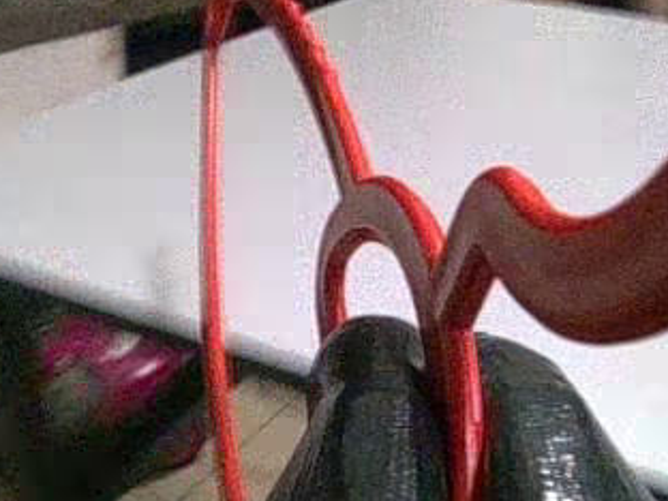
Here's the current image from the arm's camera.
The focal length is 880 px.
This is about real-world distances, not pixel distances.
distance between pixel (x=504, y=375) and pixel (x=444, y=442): 0.3 inches
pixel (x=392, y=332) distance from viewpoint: 3.3 inches
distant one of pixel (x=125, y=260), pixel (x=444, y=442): pixel (x=125, y=260)
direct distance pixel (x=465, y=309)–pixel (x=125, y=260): 12.0 inches
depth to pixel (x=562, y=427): 2.7 inches
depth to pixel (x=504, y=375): 3.0 inches
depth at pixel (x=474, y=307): 2.9 inches
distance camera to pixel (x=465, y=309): 2.9 inches
